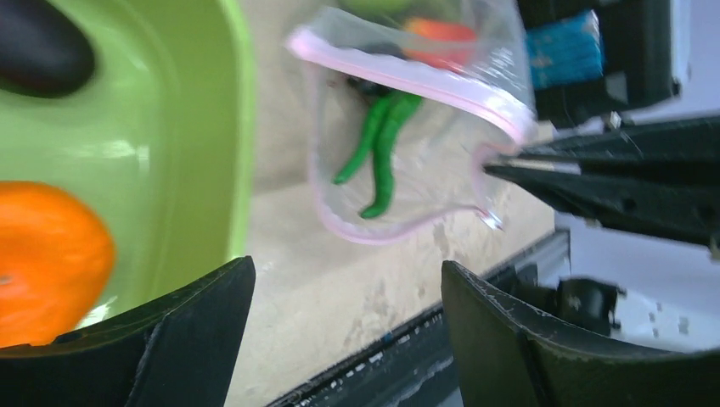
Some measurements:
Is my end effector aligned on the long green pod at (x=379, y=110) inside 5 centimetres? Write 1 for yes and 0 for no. 0
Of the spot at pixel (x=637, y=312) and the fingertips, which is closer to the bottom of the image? the spot at pixel (x=637, y=312)
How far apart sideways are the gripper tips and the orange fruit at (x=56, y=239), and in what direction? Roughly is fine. left 13 centimetres
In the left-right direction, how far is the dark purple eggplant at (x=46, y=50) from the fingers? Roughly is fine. left 14 centimetres
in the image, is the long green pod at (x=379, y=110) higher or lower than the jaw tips higher
